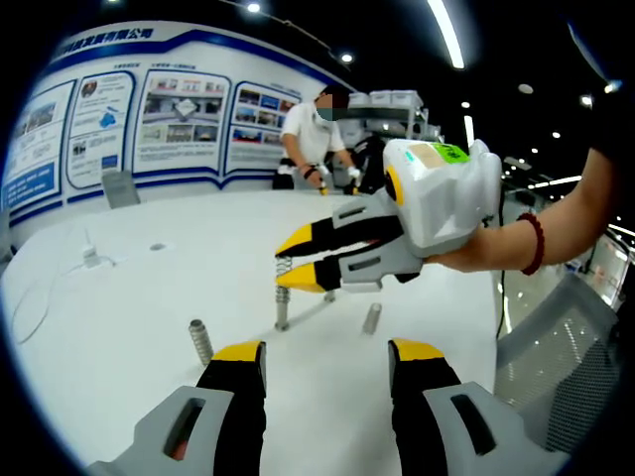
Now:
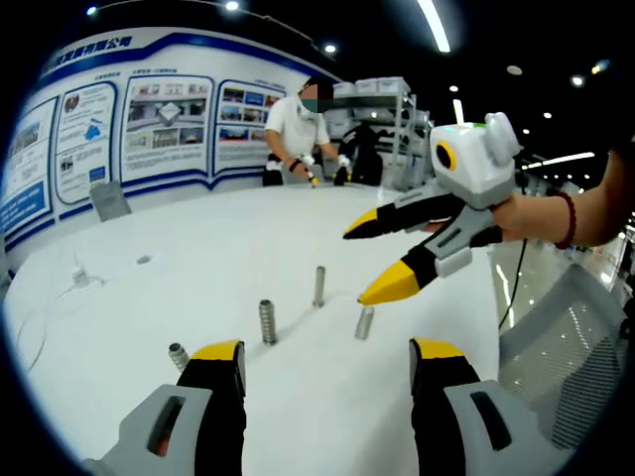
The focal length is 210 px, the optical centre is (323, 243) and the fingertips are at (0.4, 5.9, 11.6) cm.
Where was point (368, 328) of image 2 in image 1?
[375, 323]
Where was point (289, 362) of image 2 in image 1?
[300, 348]
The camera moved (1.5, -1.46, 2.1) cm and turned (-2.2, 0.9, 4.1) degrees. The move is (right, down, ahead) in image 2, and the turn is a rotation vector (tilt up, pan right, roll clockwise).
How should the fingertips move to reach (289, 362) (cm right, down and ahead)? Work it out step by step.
Match in image 1: (300, 348)
Lens distortion: too large to triangulate
Depth ≈ 19.1 cm
Right of the camera ≈ -3.5 cm
Down from the camera ≈ 12.4 cm
Offset = (right, down, depth) - fingertips = (-3.5, 12.4, 19.1) - (0.4, 5.9, 11.6) = (-3.9, 6.5, 7.5) cm
If I closed now, would that point be between the fingertips? no
